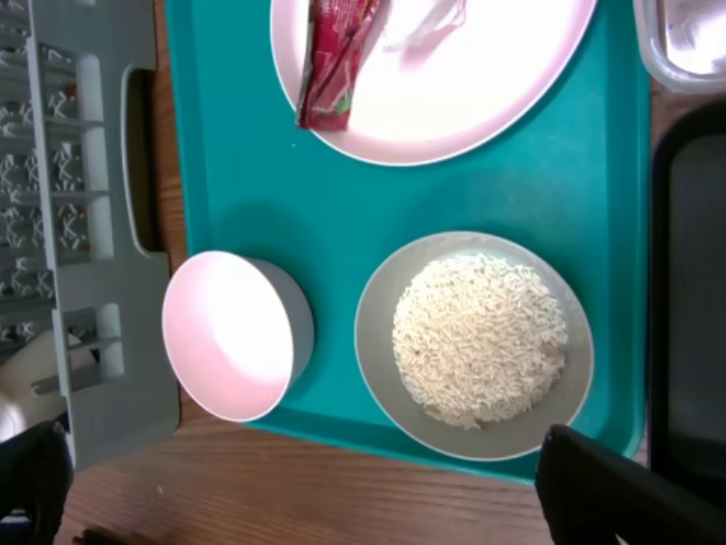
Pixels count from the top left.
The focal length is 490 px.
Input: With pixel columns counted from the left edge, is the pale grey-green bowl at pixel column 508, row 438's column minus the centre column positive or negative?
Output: positive
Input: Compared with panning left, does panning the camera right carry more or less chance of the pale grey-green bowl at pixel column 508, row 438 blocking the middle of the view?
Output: more
